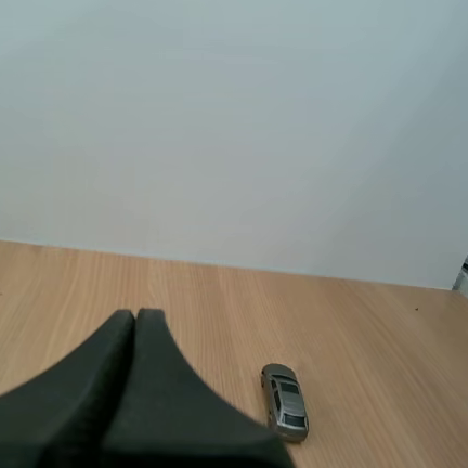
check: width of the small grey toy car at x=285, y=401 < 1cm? No.
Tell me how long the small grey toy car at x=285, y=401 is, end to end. 6cm.
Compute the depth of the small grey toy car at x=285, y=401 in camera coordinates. 30cm.
